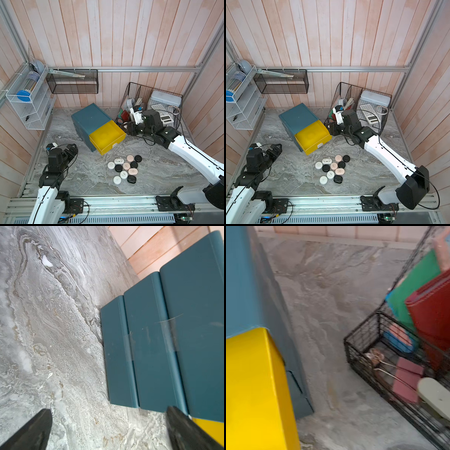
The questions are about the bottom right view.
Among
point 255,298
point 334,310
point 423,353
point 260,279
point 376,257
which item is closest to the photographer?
point 255,298

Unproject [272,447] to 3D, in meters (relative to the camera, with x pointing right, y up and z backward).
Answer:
(-0.057, -0.091, -0.213)

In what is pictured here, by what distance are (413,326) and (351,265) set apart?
7.93 inches

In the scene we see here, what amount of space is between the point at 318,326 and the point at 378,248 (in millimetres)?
188

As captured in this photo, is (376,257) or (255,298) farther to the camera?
(376,257)

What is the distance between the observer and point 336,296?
487 mm

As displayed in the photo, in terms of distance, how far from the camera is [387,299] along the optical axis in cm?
35.1

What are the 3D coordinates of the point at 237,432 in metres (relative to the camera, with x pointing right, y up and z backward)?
(-0.093, -0.083, -0.220)

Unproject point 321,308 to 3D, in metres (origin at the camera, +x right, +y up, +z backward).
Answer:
(-0.034, 0.050, -0.479)

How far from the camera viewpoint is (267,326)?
0.20 metres

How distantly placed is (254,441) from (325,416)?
0.17 m

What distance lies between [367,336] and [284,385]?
0.24 m

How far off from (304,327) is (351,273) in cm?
13.3

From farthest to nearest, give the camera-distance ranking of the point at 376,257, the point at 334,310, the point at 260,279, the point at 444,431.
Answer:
the point at 376,257
the point at 334,310
the point at 444,431
the point at 260,279

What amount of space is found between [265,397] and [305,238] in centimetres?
43.5

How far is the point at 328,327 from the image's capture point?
456 mm

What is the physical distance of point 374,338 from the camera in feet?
1.41

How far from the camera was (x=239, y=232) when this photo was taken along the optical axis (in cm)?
25.5

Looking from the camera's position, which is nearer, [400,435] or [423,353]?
[400,435]

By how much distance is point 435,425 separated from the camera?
35.8 centimetres

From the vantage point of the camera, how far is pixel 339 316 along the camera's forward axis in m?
0.47

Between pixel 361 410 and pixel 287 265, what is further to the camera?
pixel 287 265

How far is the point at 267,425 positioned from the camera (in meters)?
0.22
